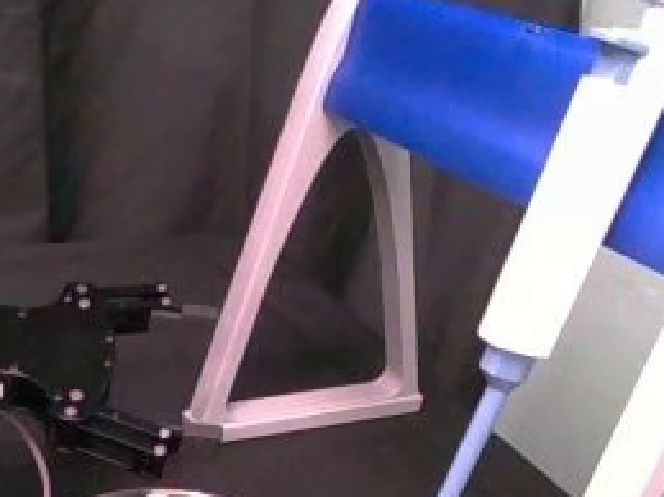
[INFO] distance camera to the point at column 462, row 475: 420 millimetres.
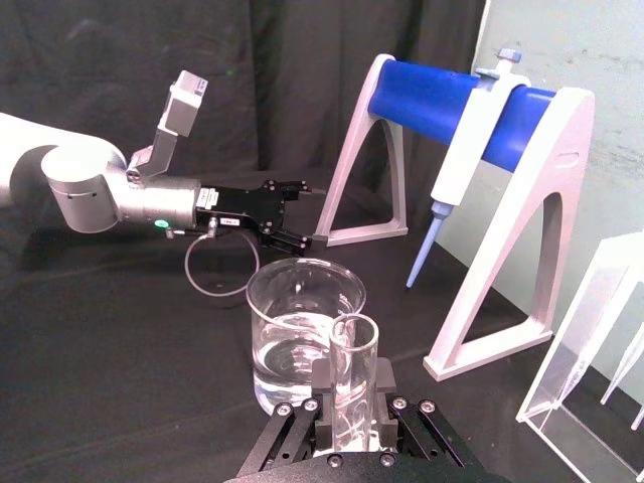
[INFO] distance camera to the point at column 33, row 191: 431 millimetres.
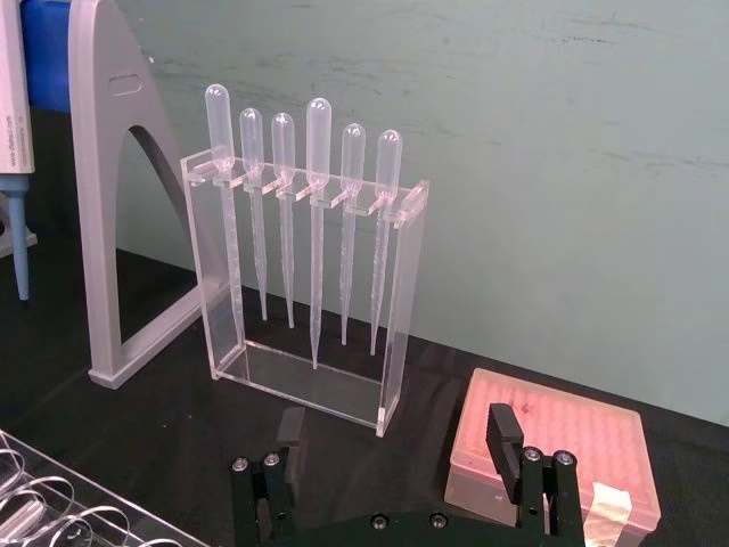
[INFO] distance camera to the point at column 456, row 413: 364 millimetres.
